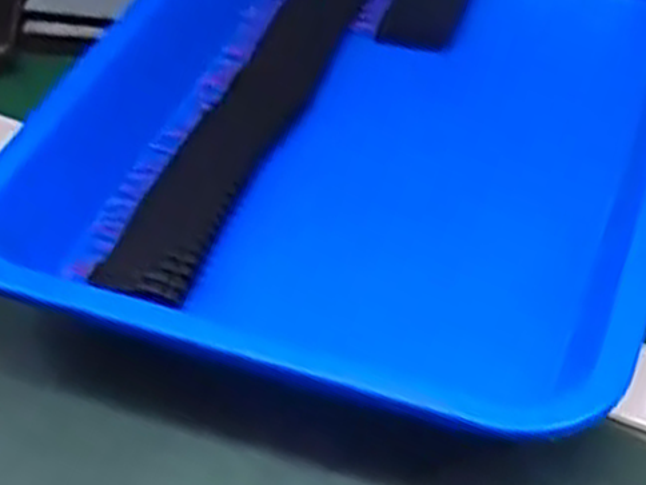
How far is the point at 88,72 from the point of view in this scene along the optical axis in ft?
1.548

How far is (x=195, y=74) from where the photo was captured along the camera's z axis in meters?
0.532

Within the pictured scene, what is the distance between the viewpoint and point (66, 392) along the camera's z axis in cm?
42.0

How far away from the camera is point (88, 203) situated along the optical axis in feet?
1.531

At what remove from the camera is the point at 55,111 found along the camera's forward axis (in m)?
0.456

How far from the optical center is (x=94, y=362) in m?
0.429
